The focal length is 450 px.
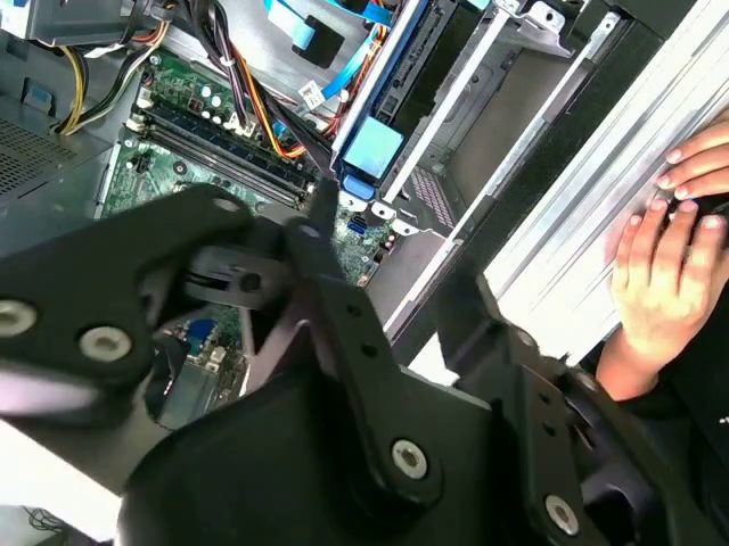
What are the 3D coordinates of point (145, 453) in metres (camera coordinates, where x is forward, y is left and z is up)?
(0.062, 0.030, -0.025)

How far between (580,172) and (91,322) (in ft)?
1.392

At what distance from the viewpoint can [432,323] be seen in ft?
0.880

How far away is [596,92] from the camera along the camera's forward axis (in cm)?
20.4

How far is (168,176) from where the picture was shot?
0.385 meters

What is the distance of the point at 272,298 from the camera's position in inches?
4.27

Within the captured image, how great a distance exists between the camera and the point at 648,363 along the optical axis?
1.539 ft

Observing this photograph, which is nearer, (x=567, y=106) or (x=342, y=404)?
(x=342, y=404)

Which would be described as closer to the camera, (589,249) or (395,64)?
(395,64)

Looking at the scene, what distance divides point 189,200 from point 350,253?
322mm

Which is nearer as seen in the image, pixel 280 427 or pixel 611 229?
pixel 280 427

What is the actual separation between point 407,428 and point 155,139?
368 mm

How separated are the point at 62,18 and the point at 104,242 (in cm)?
21.5

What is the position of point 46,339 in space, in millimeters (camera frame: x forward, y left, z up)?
(58, 41, -9)

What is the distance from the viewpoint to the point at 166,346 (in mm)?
401

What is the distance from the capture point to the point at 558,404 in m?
0.094

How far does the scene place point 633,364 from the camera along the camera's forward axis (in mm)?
483

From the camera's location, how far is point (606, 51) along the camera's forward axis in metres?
0.198

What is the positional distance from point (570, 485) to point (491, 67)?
0.345 m

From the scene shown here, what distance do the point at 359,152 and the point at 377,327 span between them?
16.6 cm

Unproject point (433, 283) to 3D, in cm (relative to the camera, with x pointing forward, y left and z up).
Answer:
(25.7, -4.0, -0.8)

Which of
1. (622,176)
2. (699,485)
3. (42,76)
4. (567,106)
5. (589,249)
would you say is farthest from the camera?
(699,485)

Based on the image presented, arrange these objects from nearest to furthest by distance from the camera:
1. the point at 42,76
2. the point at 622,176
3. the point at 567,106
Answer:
1. the point at 567,106
2. the point at 42,76
3. the point at 622,176
